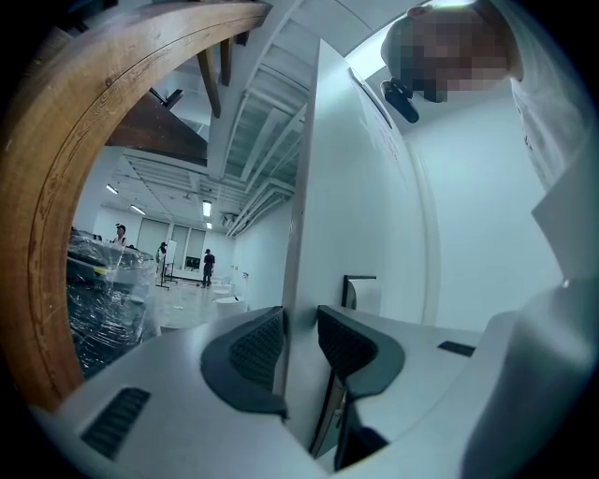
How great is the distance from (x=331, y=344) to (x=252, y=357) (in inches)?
2.20

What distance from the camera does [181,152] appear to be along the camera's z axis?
133.7cm

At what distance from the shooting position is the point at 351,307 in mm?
127

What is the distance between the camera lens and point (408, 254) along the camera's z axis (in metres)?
0.295

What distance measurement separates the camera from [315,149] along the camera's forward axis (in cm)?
12.2

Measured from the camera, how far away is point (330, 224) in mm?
124

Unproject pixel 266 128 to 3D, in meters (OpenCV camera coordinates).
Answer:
(-0.324, -1.063, 1.127)

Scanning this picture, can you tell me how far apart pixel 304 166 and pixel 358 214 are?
83mm

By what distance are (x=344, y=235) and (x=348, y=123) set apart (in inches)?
7.18

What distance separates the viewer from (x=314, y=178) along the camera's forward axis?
0.116m

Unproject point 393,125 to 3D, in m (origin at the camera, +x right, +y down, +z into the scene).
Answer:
(0.477, -0.584, 0.527)

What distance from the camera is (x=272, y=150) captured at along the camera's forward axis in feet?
4.478

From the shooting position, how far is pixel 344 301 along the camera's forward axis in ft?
0.416

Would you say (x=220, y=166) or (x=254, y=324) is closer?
(x=254, y=324)

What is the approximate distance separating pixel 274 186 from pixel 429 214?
6.134 feet

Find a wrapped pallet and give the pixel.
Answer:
[103, 300]

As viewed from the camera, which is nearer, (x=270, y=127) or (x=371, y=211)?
(x=371, y=211)

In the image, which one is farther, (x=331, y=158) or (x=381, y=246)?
(x=381, y=246)
